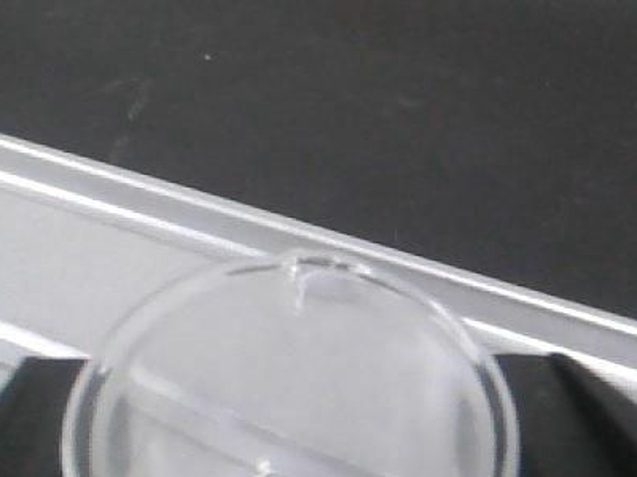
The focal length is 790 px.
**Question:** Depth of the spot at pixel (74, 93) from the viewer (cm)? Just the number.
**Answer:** 24.0

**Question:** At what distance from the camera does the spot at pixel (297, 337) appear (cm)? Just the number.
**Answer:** 12.6

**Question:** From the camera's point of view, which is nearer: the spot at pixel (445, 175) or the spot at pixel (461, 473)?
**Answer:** spot at pixel (461, 473)

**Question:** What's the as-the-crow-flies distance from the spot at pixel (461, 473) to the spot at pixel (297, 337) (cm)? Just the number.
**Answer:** 3.3

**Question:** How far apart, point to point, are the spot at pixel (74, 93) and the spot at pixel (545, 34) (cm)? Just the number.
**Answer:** 16.2

